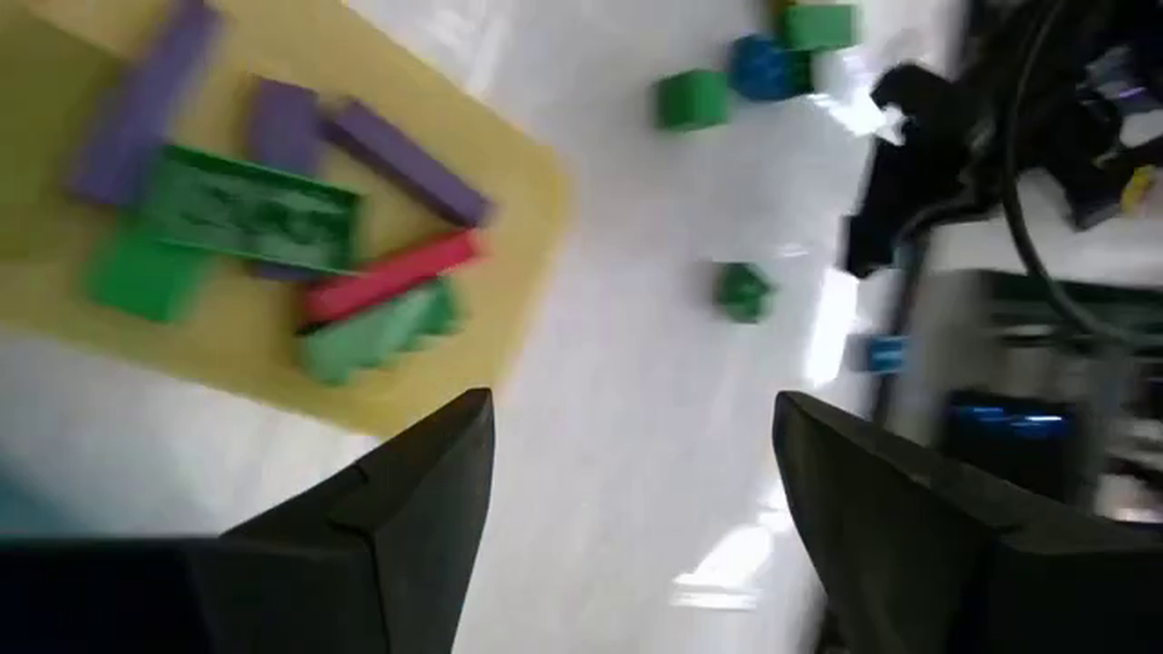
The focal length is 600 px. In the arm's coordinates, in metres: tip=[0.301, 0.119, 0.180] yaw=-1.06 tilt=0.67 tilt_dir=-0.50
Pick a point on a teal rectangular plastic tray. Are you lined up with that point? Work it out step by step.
Teal rectangular plastic tray: pixel (224, 206)
Going straight down, the gripper lands at: (391, 367)
Gap right in the image: about -0.059 m
Gap up in the image: about 0.059 m
Image right, in the arm's axes = (cos(yaw), sin(yaw)) = (cos(-1.06), sin(-1.06)) = (0.489, -0.872)
Image up, in the arm's axes = (-sin(yaw), cos(yaw)) = (0.872, 0.489)
Move = gap right * image right + gap up * image up = -0.059 * (0.489, -0.872) + 0.059 * (0.872, 0.489) = (0.023, 0.080) m
Goal = tip + move = (0.301, 0.119) + (0.023, 0.080) = (0.324, 0.199) m
Length of the move = sqrt(0.023^2 + 0.080^2) = 0.083 m
Lined up (within 0.02 m)? 0.083 >= 0.02, so no
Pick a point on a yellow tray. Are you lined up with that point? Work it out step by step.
Yellow tray: pixel (300, 42)
Going straight down, the gripper lands at: (391, 367)
Gap right in the image: about -0.030 m
Gap up in the image: about 0.134 m
Image right, in the arm's axes = (cos(yaw), sin(yaw)) = (cos(-1.06), sin(-1.06)) = (0.489, -0.872)
Image up, in the arm's axes = (-sin(yaw), cos(yaw)) = (0.872, 0.489)
Move = gap right * image right + gap up * image up = -0.030 * (0.489, -0.872) + 0.134 * (0.872, 0.489) = (0.102, 0.092) m
Goal = tip + move = (0.301, 0.119) + (0.102, 0.092) = (0.403, 0.211) m
Length of the move = sqrt(0.102^2 + 0.092^2) = 0.137 m
Lined up (within 0.02 m)? 0.137 >= 0.02, so no
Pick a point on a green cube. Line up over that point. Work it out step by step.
Green cube: pixel (693, 91)
Going straight down, the gripper lands at: (391, 367)
Gap right in the image: about 0.177 m
Gap up in the image: about 0.153 m
Image right, in the arm's axes = (cos(yaw), sin(yaw)) = (cos(-1.06), sin(-1.06)) = (0.489, -0.872)
Image up, in the arm's axes = (-sin(yaw), cos(yaw)) = (0.872, 0.489)
Move = gap right * image right + gap up * image up = 0.177 * (0.489, -0.872) + 0.153 * (0.872, 0.489) = (0.220, -0.080) m
Goal = tip + move = (0.301, 0.119) + (0.220, -0.080) = (0.521, 0.039) m
Length of the move = sqrt(0.220^2 + (-0.080)^2) = 0.234 m
Already lined up (within 0.02 m)? 0.234 >= 0.02, so no
